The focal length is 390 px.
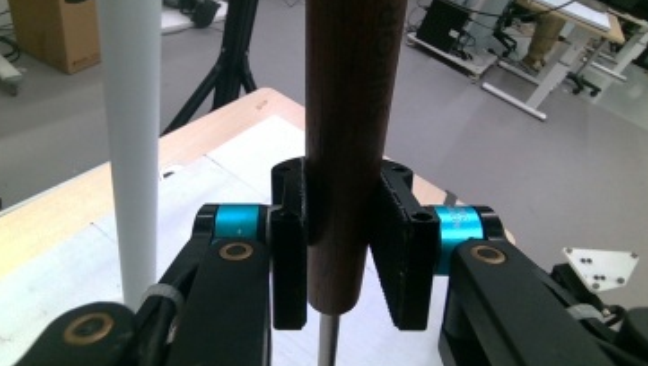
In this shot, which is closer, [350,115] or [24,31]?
[350,115]

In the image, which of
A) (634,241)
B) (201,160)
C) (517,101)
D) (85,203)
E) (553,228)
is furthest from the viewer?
(517,101)

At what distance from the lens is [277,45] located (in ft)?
8.006

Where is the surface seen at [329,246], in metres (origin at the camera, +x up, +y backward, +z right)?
(-0.017, -0.105, 0.001)

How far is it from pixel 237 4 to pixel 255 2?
67 millimetres

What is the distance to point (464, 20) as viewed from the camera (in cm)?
290.8

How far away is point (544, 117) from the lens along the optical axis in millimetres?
2870

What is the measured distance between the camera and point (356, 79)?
0.260 ft

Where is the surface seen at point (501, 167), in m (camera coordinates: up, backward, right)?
(0.085, -2.191, 0.971)

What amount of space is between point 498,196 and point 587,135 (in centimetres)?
150.2

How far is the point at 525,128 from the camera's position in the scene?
267.8cm

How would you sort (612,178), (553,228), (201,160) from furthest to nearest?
(612,178) → (553,228) → (201,160)

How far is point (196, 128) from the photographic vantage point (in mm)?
680

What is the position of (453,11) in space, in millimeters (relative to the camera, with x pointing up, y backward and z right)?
(1279, -2921, 958)

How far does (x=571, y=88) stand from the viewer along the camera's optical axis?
363.5 cm

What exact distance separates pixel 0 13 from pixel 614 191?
3472 mm

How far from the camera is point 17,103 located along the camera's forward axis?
141.3 cm

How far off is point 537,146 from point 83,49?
2.592 metres

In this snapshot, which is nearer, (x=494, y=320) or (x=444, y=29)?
(x=494, y=320)

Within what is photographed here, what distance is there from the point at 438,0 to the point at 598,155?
156.6cm

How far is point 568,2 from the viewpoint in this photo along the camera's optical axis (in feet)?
8.338

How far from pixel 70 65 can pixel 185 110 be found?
0.578 meters

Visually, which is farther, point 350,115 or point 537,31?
point 537,31
